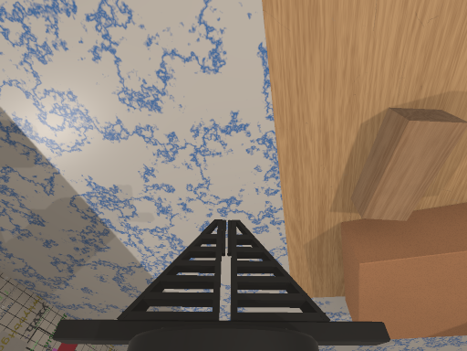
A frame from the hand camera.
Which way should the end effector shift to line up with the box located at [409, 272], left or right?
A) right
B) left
A
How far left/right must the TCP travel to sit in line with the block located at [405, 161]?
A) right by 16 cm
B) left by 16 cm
A
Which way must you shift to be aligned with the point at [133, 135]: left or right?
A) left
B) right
A
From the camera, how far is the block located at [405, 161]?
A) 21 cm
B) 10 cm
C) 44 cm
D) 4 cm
A
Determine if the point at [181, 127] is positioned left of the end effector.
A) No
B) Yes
B
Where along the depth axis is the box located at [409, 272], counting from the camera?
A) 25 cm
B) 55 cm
A
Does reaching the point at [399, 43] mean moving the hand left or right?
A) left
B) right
B
